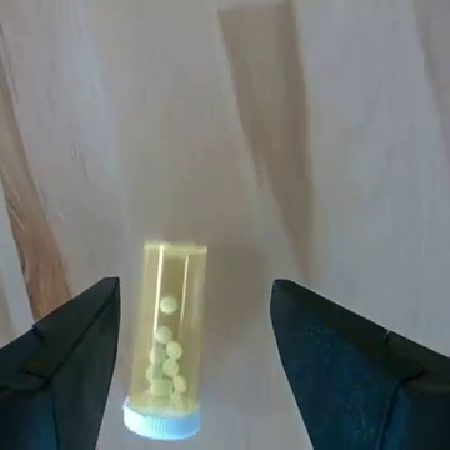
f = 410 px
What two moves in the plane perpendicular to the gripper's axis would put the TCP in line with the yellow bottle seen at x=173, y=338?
0.8 centimeters left, 3.0 centimeters down
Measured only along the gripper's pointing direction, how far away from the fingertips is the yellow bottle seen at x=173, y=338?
2.5 centimeters
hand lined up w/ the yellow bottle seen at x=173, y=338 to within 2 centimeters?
no
